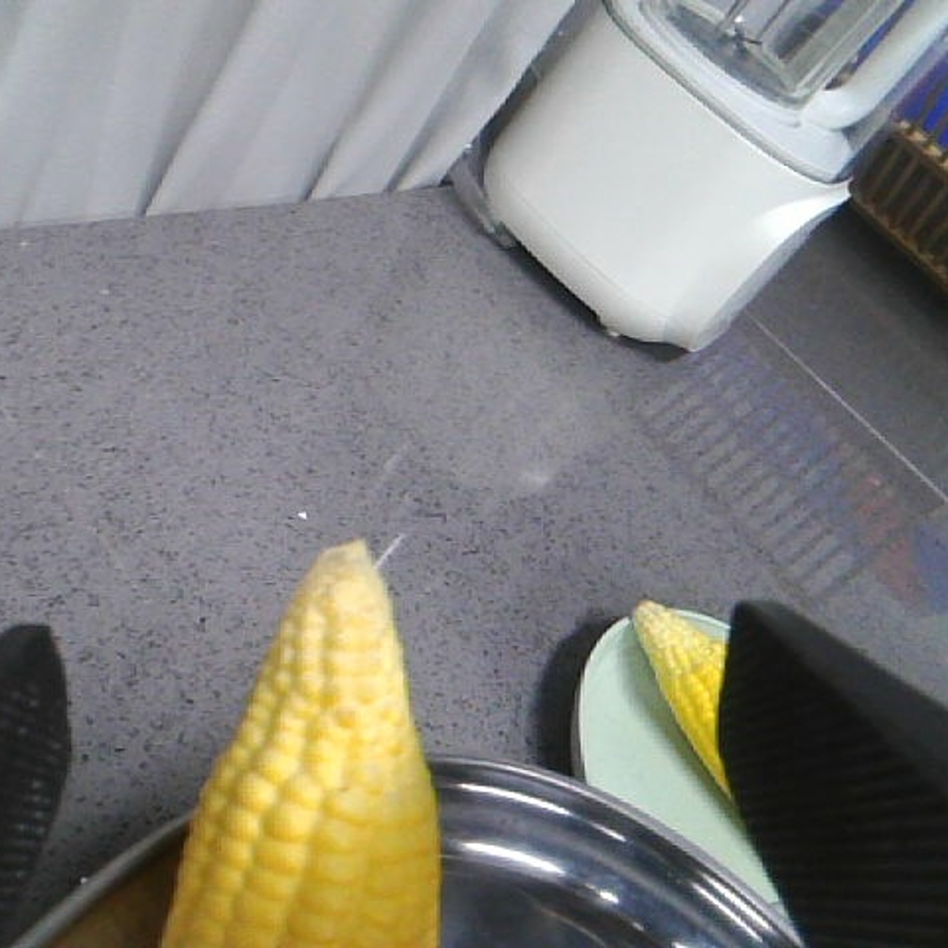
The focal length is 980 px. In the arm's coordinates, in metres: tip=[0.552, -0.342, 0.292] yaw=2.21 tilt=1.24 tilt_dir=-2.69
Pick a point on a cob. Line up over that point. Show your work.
Cob: pixel (316, 834)
Where the gripper would land: (288, 782)
Gap right in the picture ≈ 0.006 m
Gap up in the picture ≈ -0.006 m
Picture right, in the arm's axes = (cos(yaw), sin(yaw)) = (cos(2.21), sin(2.21)) = (-0.597, 0.803)
Picture up, in the arm's axes = (-sin(yaw), cos(yaw)) = (-0.803, -0.597)
Move = gap right · picture right + gap up · picture up = 0.006 · (-0.597, 0.803) + (-0.006) · (-0.803, -0.597) = (0.001, 0.008) m
Goal = tip + move = (0.552, -0.342) + (0.001, 0.008) = (0.553, -0.334) m
Length of the move = √(0.001² + 0.008²) = 0.008 m
Lined up before moving (within 0.02 m)? 0.008 < 0.02, so yes
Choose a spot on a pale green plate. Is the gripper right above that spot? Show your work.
Pale green plate: pixel (632, 751)
Where the gripper would land: (288, 782)
Gap right in the picture ≈ 0.227 m
Gap up in the picture ≈ 0.141 m
Picture right, in the arm's axes = (cos(yaw), sin(yaw)) = (cos(2.21), sin(2.21)) = (-0.597, 0.803)
Picture up, in the arm's axes = (-sin(yaw), cos(yaw)) = (-0.803, -0.597)
Move = gap right · picture right + gap up · picture up = 0.227 · (-0.597, 0.803) + 0.141 · (-0.803, -0.597) = (-0.249, 0.098) m
Goal = tip + move = (0.552, -0.342) + (-0.249, 0.098) = (0.303, -0.244) m
Length of the move = √((-0.249)² + 0.098²) = 0.268 m
Lined up (within 0.02 m)? 0.268 ≥ 0.02, so no
